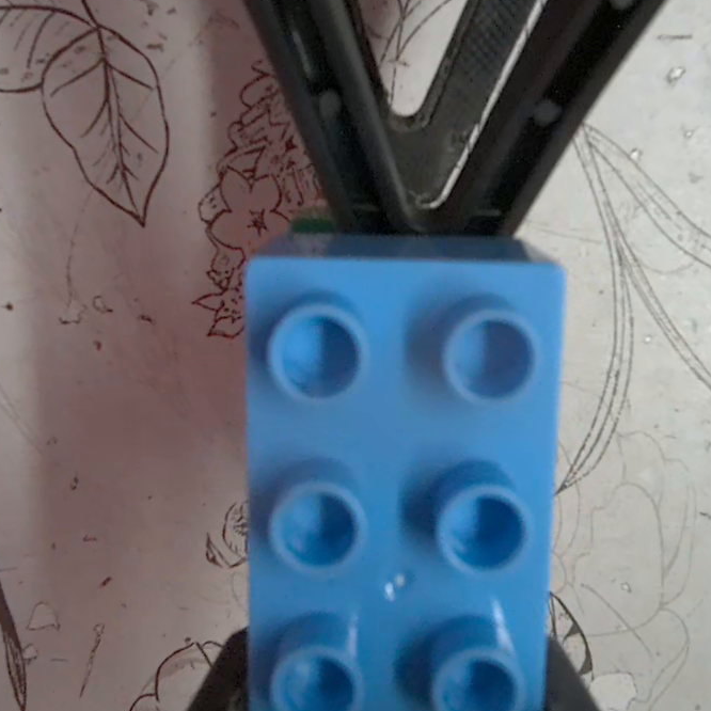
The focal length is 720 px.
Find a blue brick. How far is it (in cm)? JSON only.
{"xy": [405, 338], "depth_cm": 7.5}
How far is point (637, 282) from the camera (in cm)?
17.3
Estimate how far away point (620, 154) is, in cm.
16.8
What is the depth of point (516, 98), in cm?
8.7
